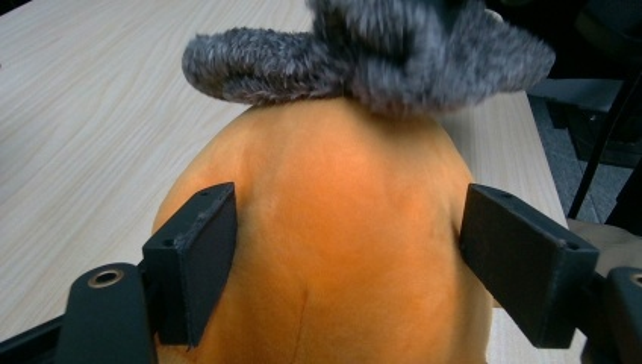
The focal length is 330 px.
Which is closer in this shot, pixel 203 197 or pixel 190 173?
pixel 203 197

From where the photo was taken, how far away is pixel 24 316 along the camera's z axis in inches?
6.52

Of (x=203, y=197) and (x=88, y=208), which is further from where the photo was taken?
(x=88, y=208)

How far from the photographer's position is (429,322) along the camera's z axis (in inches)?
3.37

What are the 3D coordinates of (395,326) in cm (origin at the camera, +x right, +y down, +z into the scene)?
(1.9, 3.8, 8.5)

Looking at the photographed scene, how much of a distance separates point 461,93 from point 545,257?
47 mm

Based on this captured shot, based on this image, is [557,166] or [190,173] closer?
[190,173]

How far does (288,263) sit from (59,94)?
31.9 centimetres

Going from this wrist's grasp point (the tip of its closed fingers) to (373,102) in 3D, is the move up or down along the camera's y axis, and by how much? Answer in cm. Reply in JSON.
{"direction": "up", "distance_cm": 3.0}

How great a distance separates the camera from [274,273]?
3.53 inches

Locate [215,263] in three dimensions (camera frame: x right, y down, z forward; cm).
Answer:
(-2.6, 2.0, 8.2)

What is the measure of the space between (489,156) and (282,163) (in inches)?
7.56

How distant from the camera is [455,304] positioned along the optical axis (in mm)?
89

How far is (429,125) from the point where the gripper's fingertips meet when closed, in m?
0.039

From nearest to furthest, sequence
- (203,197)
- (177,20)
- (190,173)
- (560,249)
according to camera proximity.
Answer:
(560,249) < (203,197) < (190,173) < (177,20)

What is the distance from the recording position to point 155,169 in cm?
23.1

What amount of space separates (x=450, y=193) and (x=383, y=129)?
0.103 feet

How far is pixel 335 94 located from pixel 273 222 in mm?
43

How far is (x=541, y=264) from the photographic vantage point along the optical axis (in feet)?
0.222

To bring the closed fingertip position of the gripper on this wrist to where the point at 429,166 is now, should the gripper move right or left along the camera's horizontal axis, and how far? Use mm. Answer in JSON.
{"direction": "right", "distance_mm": 24}

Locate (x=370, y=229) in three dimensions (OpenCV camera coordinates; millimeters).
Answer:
(13, 13, 89)

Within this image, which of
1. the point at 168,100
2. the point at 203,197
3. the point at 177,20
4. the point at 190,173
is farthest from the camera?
the point at 177,20

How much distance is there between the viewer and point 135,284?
6.0 centimetres

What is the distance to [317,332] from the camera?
0.087 metres

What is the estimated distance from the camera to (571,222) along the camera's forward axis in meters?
0.317

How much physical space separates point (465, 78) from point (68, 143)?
0.281m

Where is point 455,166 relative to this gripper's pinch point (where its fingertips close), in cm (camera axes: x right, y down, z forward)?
(3.8, -1.3, 0.4)
